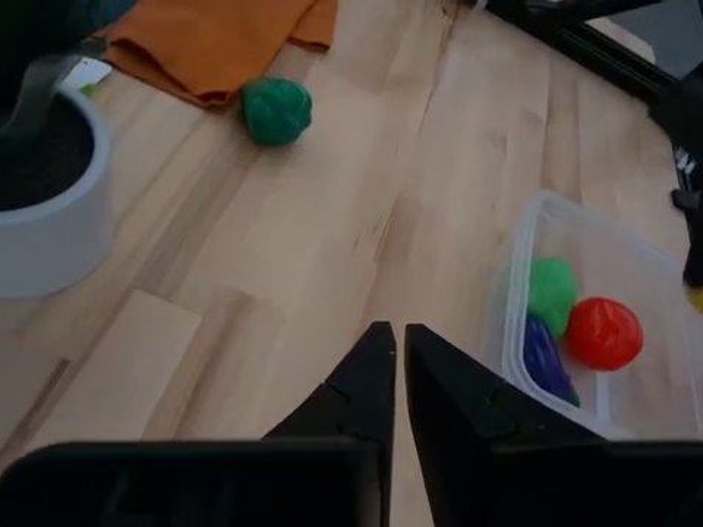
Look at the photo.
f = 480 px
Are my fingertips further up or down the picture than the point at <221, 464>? In the picture, the fingertips appear further up.
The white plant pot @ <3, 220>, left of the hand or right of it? Left, as far as I can tell.
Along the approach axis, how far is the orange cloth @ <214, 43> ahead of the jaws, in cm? Close to 32.5 centimetres.
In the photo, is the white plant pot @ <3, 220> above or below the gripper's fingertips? In the photo, the white plant pot @ <3, 220> is above the gripper's fingertips.
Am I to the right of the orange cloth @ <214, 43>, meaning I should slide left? yes
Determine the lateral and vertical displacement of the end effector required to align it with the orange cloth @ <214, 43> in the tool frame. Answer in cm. Shift 12.6 centimetres left and 9.7 centimetres up.
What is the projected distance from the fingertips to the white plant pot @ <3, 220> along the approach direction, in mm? 93 millimetres forward.
